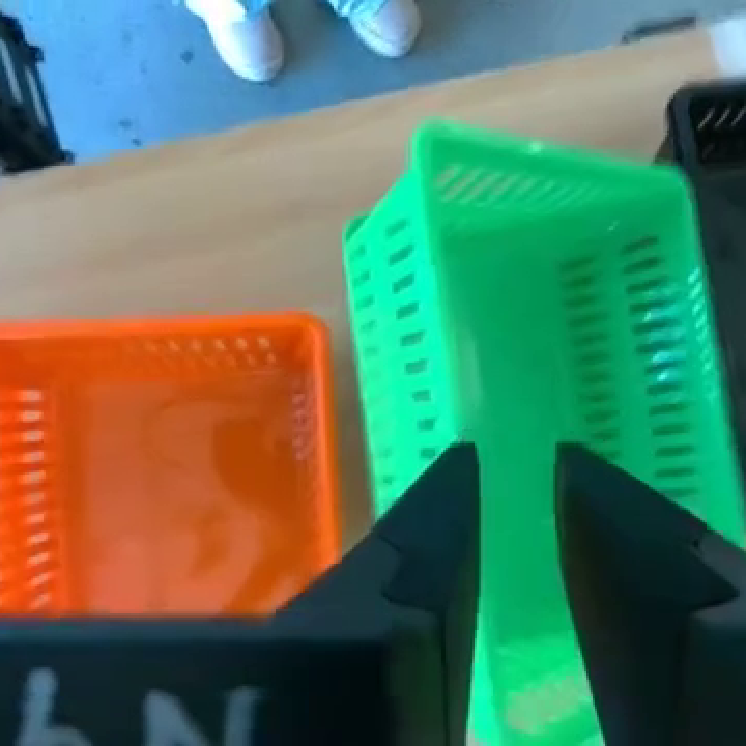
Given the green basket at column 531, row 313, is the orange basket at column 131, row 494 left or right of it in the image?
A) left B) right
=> A
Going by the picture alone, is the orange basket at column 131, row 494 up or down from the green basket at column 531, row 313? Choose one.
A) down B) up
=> A
